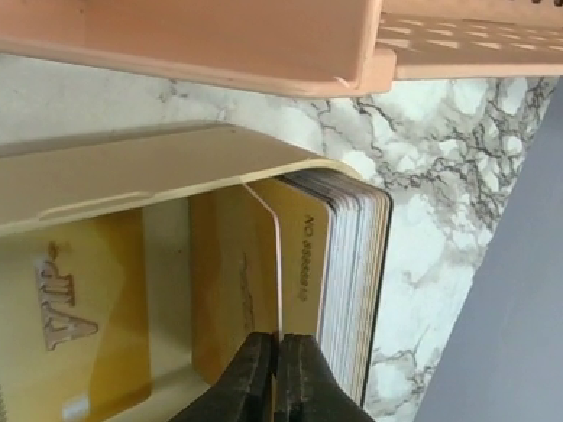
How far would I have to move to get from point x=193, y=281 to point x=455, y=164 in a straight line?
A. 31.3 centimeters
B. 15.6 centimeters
B. 15.6 centimeters
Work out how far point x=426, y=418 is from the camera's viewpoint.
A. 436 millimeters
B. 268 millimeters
A. 436 millimeters
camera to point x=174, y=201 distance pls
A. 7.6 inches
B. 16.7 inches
A. 7.6 inches
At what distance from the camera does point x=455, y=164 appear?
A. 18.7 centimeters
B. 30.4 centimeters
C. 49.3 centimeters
B. 30.4 centimeters
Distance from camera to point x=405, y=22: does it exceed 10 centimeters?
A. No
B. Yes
B. Yes
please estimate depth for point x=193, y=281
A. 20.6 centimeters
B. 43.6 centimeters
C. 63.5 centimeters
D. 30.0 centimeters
A. 20.6 centimeters
